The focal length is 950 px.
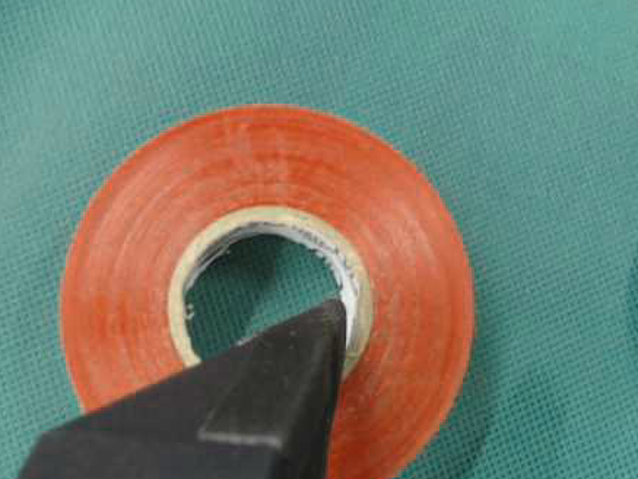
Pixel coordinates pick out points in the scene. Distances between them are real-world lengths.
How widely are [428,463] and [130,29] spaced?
0.10 m

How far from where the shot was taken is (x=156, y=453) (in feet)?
0.29

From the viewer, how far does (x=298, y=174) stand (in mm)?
170

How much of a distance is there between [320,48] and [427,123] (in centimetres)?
2.6

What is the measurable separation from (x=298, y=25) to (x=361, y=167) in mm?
39

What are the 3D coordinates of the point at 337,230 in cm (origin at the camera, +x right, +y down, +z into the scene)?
(0.3, -0.2, 17.0)

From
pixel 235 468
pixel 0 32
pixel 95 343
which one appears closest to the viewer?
pixel 235 468

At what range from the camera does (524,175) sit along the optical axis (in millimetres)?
197

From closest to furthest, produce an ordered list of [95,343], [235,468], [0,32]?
[235,468] → [95,343] → [0,32]

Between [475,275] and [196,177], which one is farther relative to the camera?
[475,275]

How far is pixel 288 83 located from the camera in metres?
0.19

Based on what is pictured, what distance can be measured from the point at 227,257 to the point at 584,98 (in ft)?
0.27

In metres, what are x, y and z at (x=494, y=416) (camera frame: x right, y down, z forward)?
(0.035, 0.036, 0.189)

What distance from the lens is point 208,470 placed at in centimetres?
8.6

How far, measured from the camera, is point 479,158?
196mm

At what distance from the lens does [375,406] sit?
0.541ft

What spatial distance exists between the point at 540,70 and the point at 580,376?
6.4 cm

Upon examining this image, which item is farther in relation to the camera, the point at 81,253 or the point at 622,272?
the point at 622,272

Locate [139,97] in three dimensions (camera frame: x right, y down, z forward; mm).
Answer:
(-35, -28, 186)

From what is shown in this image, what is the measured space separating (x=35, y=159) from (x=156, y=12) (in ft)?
0.12

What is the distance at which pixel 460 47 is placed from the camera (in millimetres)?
198

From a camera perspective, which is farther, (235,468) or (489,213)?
(489,213)

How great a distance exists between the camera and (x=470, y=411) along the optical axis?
7.40 inches
